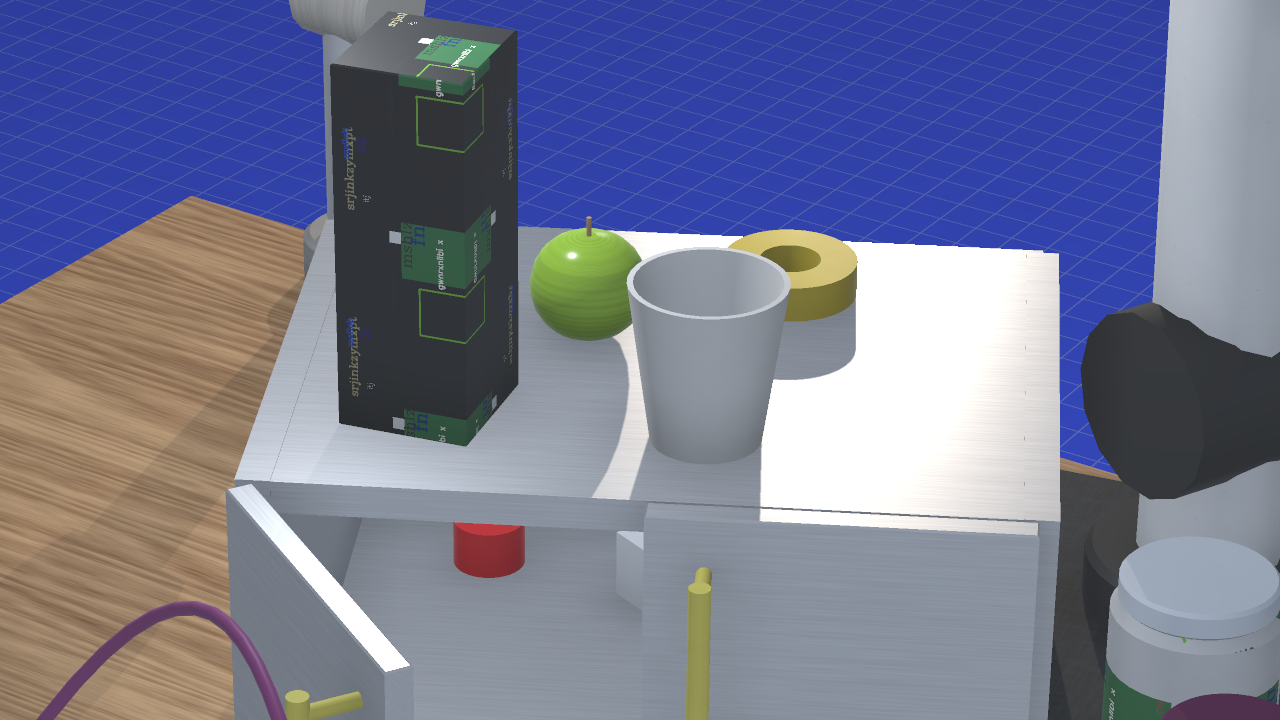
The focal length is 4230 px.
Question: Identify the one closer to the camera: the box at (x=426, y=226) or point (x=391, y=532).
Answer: box at (x=426, y=226)

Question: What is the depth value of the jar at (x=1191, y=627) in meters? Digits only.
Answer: 2.1

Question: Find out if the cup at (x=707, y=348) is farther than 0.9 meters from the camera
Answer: yes

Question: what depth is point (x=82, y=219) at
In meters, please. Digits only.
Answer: 4.7

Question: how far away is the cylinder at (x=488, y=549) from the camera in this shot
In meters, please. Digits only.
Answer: 2.3

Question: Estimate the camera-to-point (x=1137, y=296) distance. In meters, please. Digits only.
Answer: 4.6

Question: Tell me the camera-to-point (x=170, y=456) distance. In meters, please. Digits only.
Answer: 2.5

